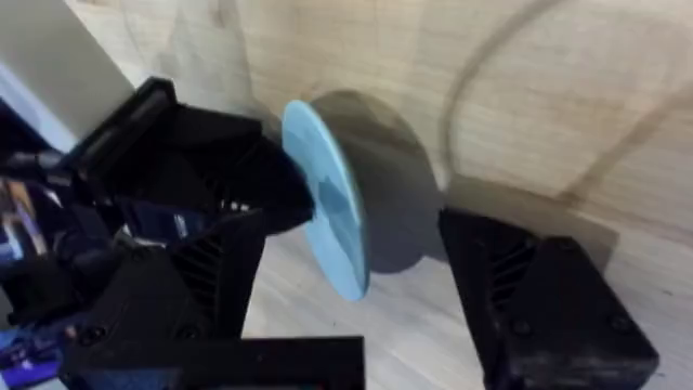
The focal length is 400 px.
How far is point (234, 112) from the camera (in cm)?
29.5
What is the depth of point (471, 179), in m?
0.191
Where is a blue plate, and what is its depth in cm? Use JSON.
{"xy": [332, 173], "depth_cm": 19.1}
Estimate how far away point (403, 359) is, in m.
0.267
